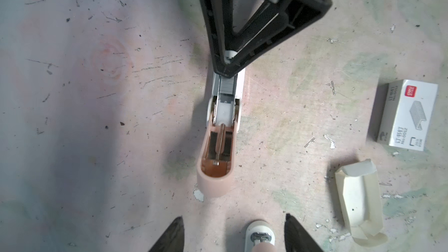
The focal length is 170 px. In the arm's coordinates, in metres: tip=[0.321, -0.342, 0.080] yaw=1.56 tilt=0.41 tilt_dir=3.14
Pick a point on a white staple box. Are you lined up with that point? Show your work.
White staple box: pixel (404, 115)
Going straight down, the gripper lands at: (232, 177)
Gap right in the image ≈ 0.150 m
Gap up in the image ≈ 0.056 m
Image right, in the arm's axes = (cos(yaw), sin(yaw)) = (cos(1.56), sin(1.56)) = (0.011, 1.000)
Image up, in the arm's axes = (-sin(yaw), cos(yaw)) = (-1.000, 0.011)
Move = gap right × image right + gap up × image up = 0.150 × (0.011, 1.000) + 0.056 × (-1.000, 0.011) = (-0.054, 0.151) m
Target = tip + move = (0.321, -0.342) + (-0.054, 0.151) = (0.267, -0.191) m
Length of the move = √((-0.054)² + 0.151²) = 0.160 m
Lined up (within 0.02 m)? 0.160 ≥ 0.02, so no
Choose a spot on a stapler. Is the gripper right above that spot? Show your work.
Stapler: pixel (220, 134)
Going straight down, the gripper lands at: (232, 177)
Gap right in the image ≈ -0.008 m
Gap up in the image ≈ 0.042 m
Image right, in the arm's axes = (cos(yaw), sin(yaw)) = (cos(1.56), sin(1.56)) = (0.011, 1.000)
Image up, in the arm's axes = (-sin(yaw), cos(yaw)) = (-1.000, 0.011)
Move = gap right × image right + gap up × image up = -0.008 × (0.011, 1.000) + 0.042 × (-1.000, 0.011) = (-0.042, -0.008) m
Target = tip + move = (0.321, -0.342) + (-0.042, -0.008) = (0.279, -0.350) m
Length of the move = √((-0.042)² + (-0.008)²) = 0.043 m
Lined up (within 0.02 m)? 0.043 ≥ 0.02, so no
